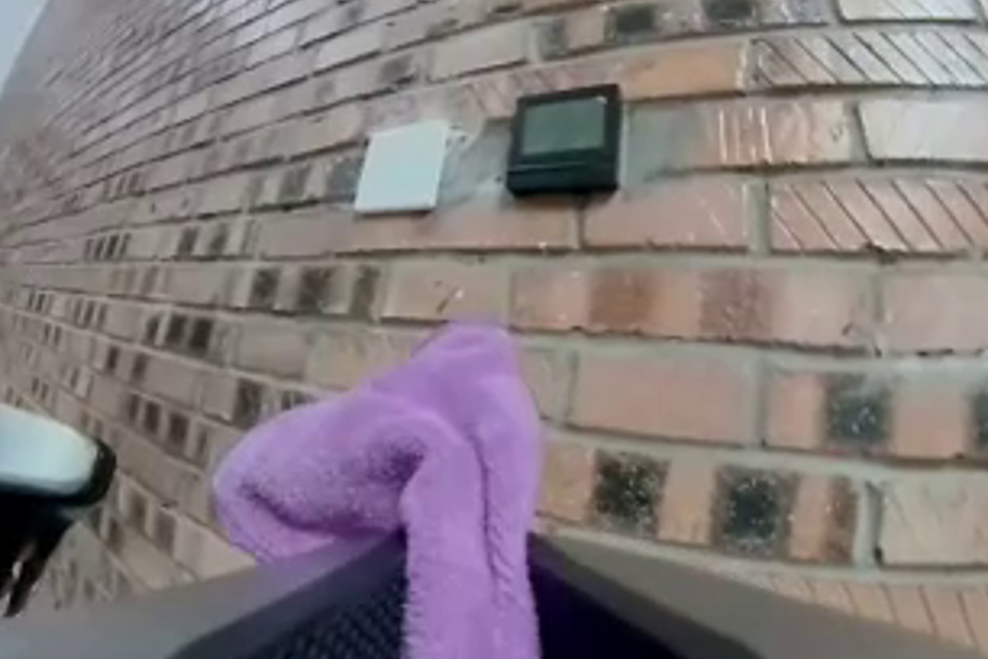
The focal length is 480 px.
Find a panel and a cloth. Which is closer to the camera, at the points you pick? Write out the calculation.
Panel: at (569, 143), depth ≈ 36.1 cm
Cloth: at (398, 450), depth ≈ 10.7 cm
Depths: 10.7 < 36.1
Answer: cloth
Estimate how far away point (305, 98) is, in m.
0.576
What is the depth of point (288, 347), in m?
0.470
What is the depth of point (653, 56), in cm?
36.0
